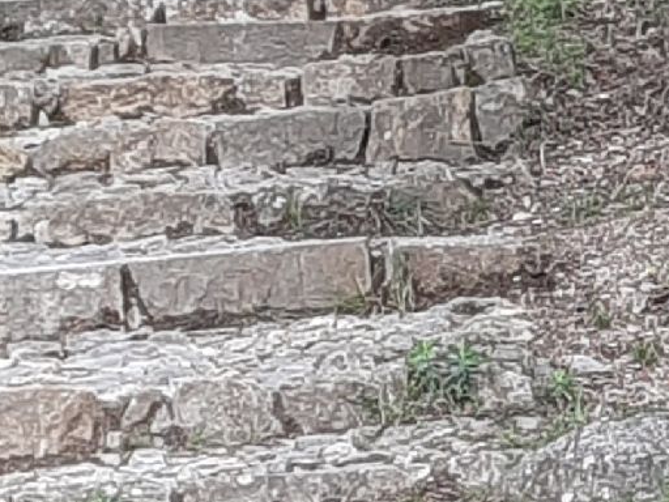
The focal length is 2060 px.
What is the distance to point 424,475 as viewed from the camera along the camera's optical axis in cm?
304

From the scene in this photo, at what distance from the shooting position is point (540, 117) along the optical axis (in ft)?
14.2

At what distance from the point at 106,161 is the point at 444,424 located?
122 centimetres

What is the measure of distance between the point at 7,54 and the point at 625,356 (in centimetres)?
180

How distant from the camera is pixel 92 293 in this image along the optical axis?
360 cm

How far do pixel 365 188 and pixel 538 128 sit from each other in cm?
51

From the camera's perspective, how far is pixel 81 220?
3.89 meters

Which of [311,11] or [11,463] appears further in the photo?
[311,11]

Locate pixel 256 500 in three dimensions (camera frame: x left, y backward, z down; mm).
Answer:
(114, -3049, 368)

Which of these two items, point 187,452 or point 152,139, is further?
point 152,139

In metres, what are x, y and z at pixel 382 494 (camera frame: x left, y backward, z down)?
(-0.07, -3.03, 0.36)

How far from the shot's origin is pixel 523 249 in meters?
3.79

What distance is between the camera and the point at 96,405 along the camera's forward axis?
10.6 feet

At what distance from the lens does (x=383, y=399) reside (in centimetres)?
327

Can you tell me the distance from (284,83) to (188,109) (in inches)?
8.3

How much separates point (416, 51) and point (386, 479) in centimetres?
182

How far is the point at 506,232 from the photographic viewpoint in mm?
3890

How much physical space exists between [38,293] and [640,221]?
1120 mm

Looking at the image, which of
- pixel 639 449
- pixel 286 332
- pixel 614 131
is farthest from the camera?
pixel 614 131

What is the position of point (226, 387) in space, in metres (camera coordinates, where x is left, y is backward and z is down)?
(0.17, -3.26, 0.22)

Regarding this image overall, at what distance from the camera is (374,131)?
4214mm

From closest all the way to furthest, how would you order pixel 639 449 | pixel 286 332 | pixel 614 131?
1. pixel 639 449
2. pixel 286 332
3. pixel 614 131

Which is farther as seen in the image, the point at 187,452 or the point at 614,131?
the point at 614,131
